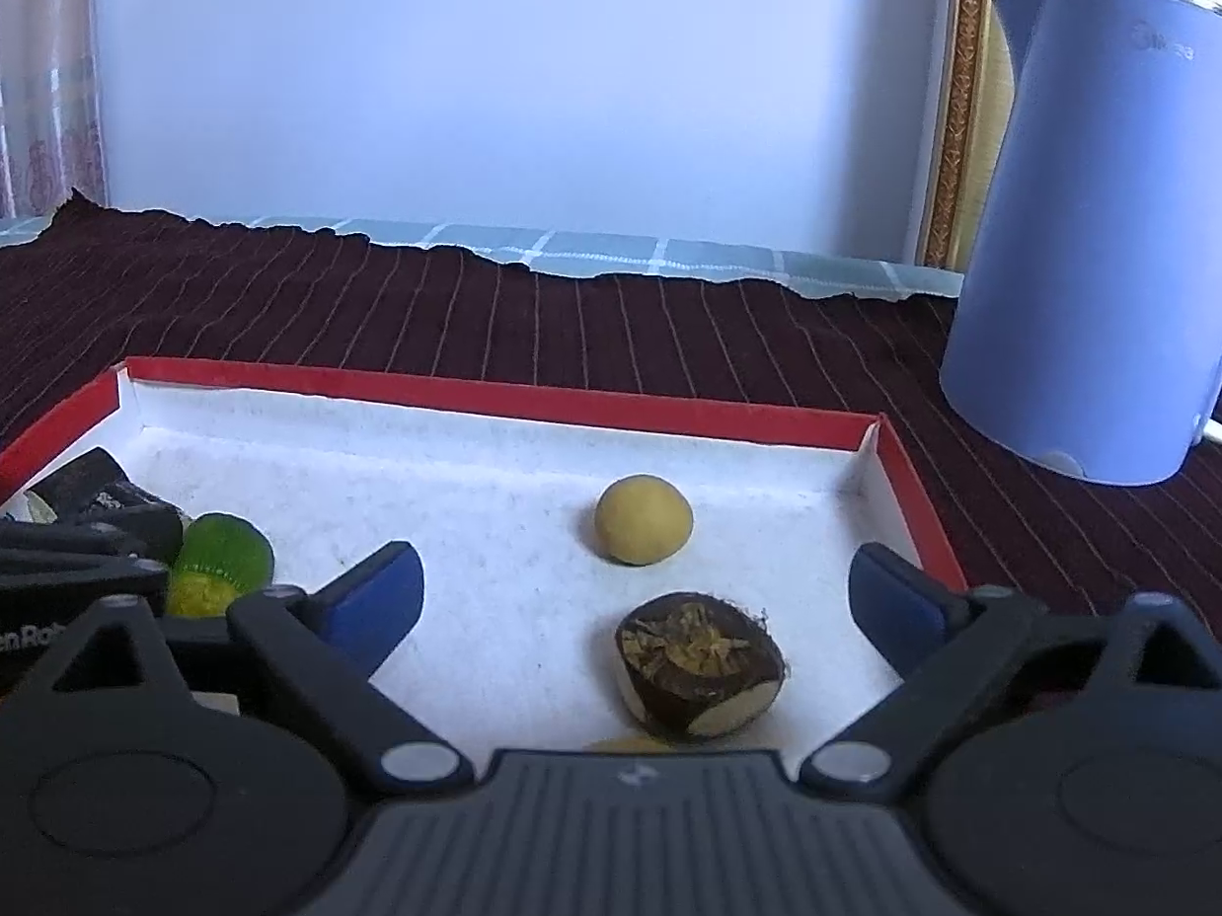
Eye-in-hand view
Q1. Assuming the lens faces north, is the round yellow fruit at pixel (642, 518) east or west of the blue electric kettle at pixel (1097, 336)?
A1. West

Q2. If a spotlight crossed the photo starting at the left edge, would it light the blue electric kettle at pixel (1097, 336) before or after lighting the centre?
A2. After

